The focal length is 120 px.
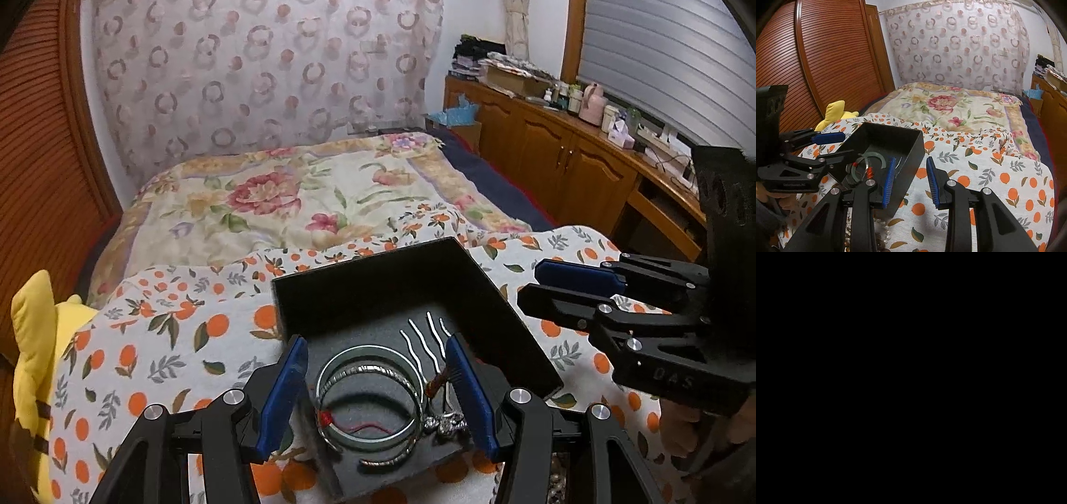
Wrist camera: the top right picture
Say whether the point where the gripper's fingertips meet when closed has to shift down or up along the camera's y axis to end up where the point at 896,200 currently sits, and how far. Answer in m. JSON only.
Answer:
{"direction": "down", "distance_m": 0.055}

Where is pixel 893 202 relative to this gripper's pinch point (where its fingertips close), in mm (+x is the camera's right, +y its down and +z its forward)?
(-23, 55, 3)

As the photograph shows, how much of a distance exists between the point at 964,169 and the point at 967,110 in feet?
2.453

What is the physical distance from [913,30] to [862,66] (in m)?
1.233

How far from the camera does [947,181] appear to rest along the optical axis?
0.079 metres

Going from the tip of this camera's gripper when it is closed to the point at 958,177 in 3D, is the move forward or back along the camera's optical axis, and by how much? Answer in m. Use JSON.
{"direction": "forward", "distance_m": 0.040}

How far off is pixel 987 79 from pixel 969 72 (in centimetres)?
30.8

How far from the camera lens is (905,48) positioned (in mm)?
1709

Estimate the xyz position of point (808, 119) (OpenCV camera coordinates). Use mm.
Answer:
(-741, -81, 630)

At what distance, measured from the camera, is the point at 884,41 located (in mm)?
1657

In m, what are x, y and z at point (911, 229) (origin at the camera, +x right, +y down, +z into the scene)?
(0.001, 0.132, 0.119)

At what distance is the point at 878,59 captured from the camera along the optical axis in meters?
1.070

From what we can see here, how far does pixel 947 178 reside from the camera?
8.9 cm

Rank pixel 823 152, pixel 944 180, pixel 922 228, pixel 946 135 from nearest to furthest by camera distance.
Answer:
pixel 944 180 → pixel 922 228 → pixel 823 152 → pixel 946 135

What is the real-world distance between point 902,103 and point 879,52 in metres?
0.737

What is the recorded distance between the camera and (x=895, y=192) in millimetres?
131

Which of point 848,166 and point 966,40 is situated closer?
point 848,166

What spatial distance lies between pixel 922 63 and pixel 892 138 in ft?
6.408

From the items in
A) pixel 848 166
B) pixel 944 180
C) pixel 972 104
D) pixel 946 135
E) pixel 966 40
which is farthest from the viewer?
pixel 966 40

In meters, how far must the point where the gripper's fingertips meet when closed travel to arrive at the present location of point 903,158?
0.091

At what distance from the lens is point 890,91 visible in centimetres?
169.6

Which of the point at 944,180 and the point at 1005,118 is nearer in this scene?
the point at 944,180

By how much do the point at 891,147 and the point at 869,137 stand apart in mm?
55

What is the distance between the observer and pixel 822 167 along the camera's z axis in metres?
0.096

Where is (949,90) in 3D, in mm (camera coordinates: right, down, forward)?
(395, -418, 1137)

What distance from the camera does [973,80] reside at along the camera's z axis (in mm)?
1588

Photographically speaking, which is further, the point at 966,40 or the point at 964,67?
the point at 964,67
